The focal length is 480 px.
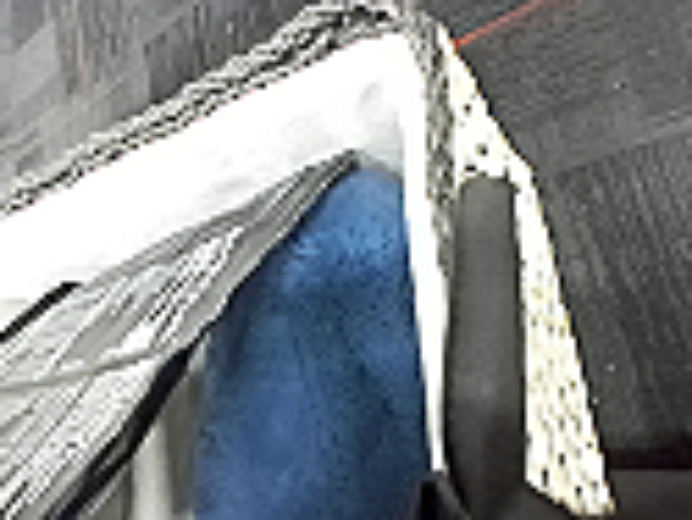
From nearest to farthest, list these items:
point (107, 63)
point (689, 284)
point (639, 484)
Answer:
point (639, 484) → point (689, 284) → point (107, 63)

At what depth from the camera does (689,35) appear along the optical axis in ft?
1.848

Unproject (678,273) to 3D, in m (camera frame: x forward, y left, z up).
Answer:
(0.560, -0.405, -0.017)

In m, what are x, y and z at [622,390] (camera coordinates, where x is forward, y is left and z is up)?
(0.588, -0.352, -0.166)

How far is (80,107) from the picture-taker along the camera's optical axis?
4.407ft

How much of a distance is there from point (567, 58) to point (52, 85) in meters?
1.407

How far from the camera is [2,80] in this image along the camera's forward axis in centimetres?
162.5

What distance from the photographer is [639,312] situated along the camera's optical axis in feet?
1.906

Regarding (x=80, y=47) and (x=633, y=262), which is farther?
(x=80, y=47)

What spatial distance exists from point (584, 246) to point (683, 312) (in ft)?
0.460

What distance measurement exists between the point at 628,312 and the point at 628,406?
0.119 meters

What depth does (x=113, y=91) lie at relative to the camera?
1262 mm

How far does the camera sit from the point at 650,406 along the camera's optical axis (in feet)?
1.869

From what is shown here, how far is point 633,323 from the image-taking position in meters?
0.585

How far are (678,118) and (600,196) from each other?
0.126 metres

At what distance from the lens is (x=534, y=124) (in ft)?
2.183

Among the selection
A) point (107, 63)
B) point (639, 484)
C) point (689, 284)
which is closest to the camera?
point (639, 484)

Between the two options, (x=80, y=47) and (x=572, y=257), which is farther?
(x=80, y=47)

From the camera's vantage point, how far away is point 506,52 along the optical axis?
2.272 ft

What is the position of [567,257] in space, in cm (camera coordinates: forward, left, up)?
(63.2, -29.9, 0.4)

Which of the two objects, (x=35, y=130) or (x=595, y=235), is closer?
(x=595, y=235)

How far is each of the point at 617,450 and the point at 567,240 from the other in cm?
27.7

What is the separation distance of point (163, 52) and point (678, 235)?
1.112m
